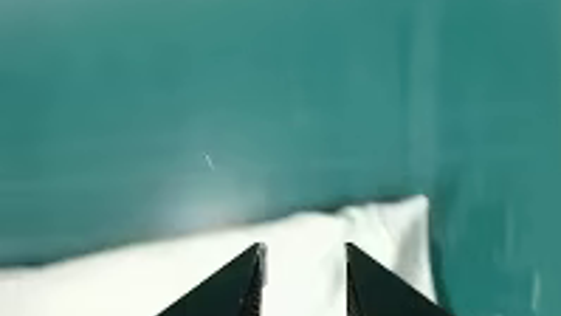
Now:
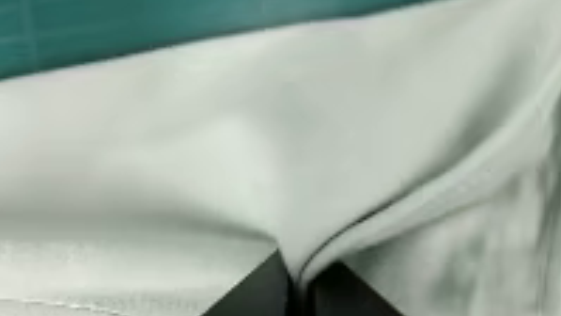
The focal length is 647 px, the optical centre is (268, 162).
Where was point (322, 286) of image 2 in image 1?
on the gripper
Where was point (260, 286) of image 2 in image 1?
on the gripper
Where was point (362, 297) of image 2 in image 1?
on the gripper
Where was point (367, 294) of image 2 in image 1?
on the gripper
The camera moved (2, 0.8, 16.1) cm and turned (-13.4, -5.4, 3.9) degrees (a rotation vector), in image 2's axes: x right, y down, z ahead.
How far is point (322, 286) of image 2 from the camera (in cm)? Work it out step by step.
Match in image 1: it moves with the camera, so can't triangulate
Depth by eye ≈ 13.8 cm
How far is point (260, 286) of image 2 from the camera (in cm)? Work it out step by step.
Match in image 1: it moves with the camera, so can't triangulate
Depth by eye ≈ 13.5 cm
